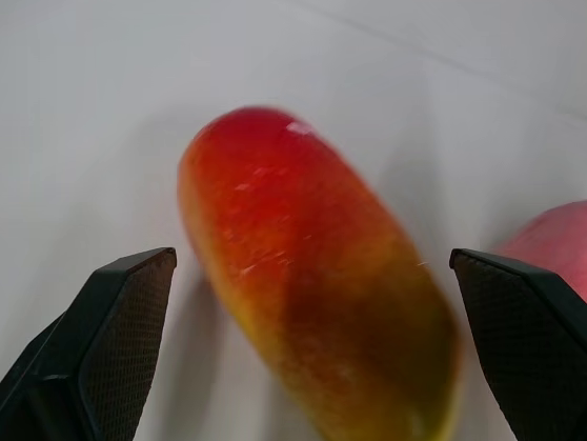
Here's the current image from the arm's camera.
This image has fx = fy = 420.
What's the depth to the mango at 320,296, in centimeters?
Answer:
About 9.2cm from the camera.
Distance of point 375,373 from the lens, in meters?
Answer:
Point 375,373 sits about 0.086m away.
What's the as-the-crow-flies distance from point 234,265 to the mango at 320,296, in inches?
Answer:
It comes to 0.9in.
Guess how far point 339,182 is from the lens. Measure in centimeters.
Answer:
About 10.7cm.
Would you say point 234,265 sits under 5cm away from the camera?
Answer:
No
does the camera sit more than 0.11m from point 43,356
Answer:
No
